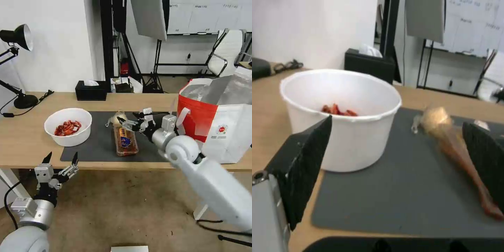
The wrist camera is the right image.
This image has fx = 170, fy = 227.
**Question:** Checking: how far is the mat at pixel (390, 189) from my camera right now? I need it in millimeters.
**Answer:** ~292 millimeters

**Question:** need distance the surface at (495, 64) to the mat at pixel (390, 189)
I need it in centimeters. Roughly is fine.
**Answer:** ~275 centimeters

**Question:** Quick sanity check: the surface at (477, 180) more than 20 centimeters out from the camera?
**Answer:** yes

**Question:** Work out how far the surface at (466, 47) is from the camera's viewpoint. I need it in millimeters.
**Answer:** ~2765 millimeters

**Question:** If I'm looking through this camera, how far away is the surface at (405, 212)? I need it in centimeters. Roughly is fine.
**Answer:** ~26 centimeters

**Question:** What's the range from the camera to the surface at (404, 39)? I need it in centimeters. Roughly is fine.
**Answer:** ~279 centimeters

